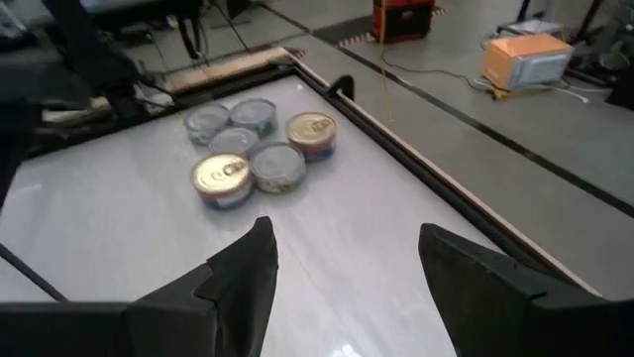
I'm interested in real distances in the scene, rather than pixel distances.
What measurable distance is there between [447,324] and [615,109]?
2.744 metres

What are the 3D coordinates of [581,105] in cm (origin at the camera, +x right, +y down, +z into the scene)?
(171.7, -48.9, 209.3)

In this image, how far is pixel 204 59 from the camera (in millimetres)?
1445

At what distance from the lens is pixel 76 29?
0.501 metres

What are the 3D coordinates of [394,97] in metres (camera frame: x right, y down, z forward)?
(0.519, -0.580, 2.266)

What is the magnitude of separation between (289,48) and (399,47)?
99.5 cm

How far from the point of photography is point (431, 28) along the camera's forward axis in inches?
122.64

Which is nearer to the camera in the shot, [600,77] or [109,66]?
[109,66]

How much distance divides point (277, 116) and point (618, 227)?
1.651m

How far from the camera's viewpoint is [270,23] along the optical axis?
3.417 meters

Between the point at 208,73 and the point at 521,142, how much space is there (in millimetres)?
1814

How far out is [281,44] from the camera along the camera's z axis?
9.939 feet

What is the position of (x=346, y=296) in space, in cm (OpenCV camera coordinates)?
(2.8, 13.4, 36.9)

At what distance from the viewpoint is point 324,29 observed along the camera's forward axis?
322.2cm

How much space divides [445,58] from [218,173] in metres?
2.690

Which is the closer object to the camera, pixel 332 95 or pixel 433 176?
pixel 433 176

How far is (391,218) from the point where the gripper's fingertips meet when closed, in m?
0.348

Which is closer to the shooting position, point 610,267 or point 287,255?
point 287,255

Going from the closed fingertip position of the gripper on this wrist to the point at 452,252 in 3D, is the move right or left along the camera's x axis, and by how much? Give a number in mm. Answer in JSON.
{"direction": "right", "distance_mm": 23}

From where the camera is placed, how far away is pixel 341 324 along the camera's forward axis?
34.6 cm

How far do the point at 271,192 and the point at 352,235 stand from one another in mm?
143

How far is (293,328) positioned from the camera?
346 mm

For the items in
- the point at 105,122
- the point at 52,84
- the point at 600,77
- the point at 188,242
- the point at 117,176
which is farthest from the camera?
the point at 600,77

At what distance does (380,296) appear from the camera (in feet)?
1.201

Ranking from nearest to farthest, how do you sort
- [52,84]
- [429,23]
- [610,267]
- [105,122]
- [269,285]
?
1. [269,285]
2. [52,84]
3. [105,122]
4. [610,267]
5. [429,23]

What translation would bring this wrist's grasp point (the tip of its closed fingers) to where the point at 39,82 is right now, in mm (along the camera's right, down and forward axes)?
(-162, -70, 60)

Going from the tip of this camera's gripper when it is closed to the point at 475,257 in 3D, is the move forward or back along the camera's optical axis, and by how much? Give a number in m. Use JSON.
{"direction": "back", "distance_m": 0.032}
